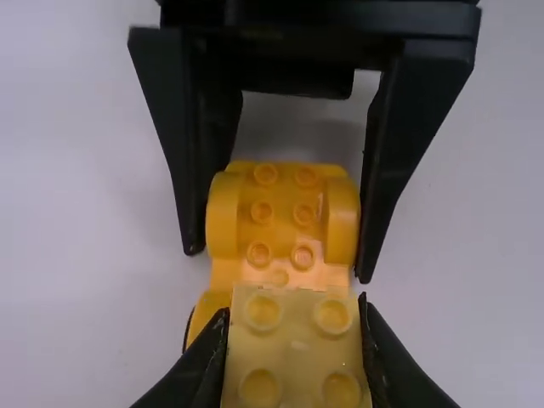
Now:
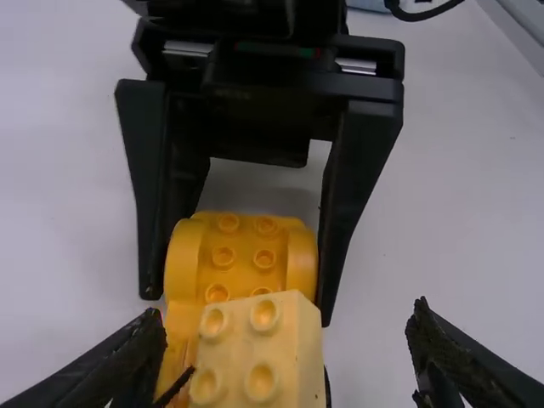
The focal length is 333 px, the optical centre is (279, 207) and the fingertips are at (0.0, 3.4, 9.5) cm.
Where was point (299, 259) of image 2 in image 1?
[341, 217]
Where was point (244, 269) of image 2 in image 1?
[284, 224]
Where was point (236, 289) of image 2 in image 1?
[277, 246]
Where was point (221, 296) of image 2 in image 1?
[262, 253]
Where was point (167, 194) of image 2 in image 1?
[198, 149]
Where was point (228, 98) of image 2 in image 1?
[257, 38]
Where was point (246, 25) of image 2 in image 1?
out of view
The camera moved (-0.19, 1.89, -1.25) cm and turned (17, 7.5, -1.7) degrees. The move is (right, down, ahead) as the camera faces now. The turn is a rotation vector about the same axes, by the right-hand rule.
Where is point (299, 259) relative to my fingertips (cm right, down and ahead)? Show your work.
Match in image 1: (341, 217)
Lens distortion: small
Corrected for the turn = (341, 217) rotated by (-17, -7.5, 1.7) degrees = (297, 320)
Shift in y = 320 - 259 = 61 px
Pixels from centre = 320 - 207 = 113 px
Depth = (focal length × move down - pixels from centre × move ahead) / shift = (333 × 1.89 - 113 × (-1.25)) / 61 = (629.37 - (-141.25)) / 61 = 770.62 / 61 = 12.6 cm
Right of the camera = (x - centre x) × depth / focal length = (299 - 279) × 12.6 / 333 = 0.8 cm
Down from the camera = (y - centre y) × depth / focal length = (259 - 207) × 12.6 / 333 = 2.0 cm
From the fingertips = (right, down, depth) - fingertips = (0.8, 2.0, 12.6) - (0.0, 3.4, 9.5) = (0.8, -1.4, 3.1) cm
Between the fingers? no
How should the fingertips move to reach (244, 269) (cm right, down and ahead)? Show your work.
Match in image 1: (284, 224)
Lens distortion: small
Corrected for the turn = (284, 224) rotated by (-17, -7.5, 1.7) degrees = (237, 328)
Shift in y = 328 - 269 = 59 px
Pixels from centre = 328 - 207 = 121 px
Depth = (focal length × move down - pixels from centre × move ahead) / shift = (333 × 1.89 - 121 × (-1.25)) / 59 = (629.37 - (-151.25)) / 59 = 780.62 / 59 = 13.2 cm
Right of the camera = (x - centre x) × depth / focal length = (244 - 279) × 13.2 / 333 = -1.4 cm
Down from the camera = (y - centre y) × depth / focal length = (269 - 207) × 13.2 / 333 = 2.5 cm
From the fingertips = (right, down, depth) - fingertips = (-1.4, 2.5, 13.2) - (0.0, 3.4, 9.5) = (-1.4, -0.9, 3.7) cm
Between the fingers? no
